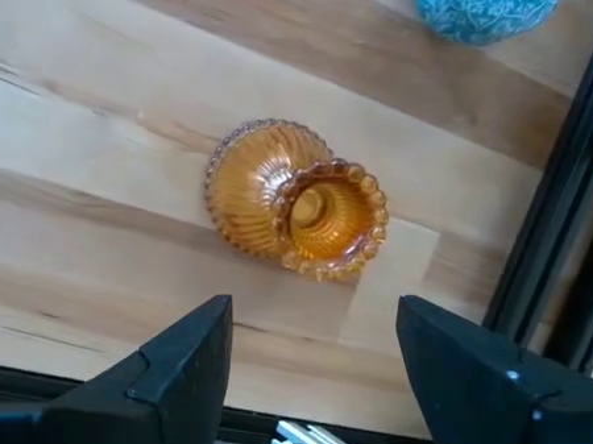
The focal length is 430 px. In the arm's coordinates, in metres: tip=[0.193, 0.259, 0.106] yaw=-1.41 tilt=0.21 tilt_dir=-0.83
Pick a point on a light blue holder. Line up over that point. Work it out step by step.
Light blue holder: pixel (475, 21)
Where the gripper would land: (296, 273)
Offset right in the image ≈ 0.092 m
Offset up in the image ≈ 0.091 m
Image right, in the arm's axes = (cos(yaw), sin(yaw)) = (cos(-1.41), sin(-1.41)) = (0.160, -0.987)
Image up, in the arm's axes = (-sin(yaw), cos(yaw)) = (0.987, 0.160)
Move = offset right × image right + offset up × image up = 0.092 × (0.160, -0.987) + 0.091 × (0.987, 0.160) = (0.105, -0.076) m
Goal = tip + move = (0.193, 0.259) + (0.105, -0.076) = (0.298, 0.183) m
Distance to move = √(0.105² + (-0.076)²) = 0.130 m
Lined up before the move (within 0.02 m)? 0.130 ≥ 0.02, so no
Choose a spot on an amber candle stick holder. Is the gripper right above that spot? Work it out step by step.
Amber candle stick holder: pixel (295, 202)
Where the gripper would land: (296, 273)
Offset right in the image ≈ 0.000 m
Offset up in the image ≈ 0.022 m
Image right, in the arm's axes = (cos(yaw), sin(yaw)) = (cos(-1.41), sin(-1.41)) = (0.160, -0.987)
Image up, in the arm's axes = (-sin(yaw), cos(yaw)) = (0.987, 0.160)
Move = offset right × image right + offset up × image up = 0.000 × (0.160, -0.987) + 0.022 × (0.987, 0.160) = (0.022, 0.004) m
Goal = tip + move = (0.193, 0.259) + (0.022, 0.004) = (0.215, 0.263) m
Distance to move = √(0.022² + 0.004²) = 0.022 m
Lined up (within 0.02 m)? 0.022 ≥ 0.02, so no
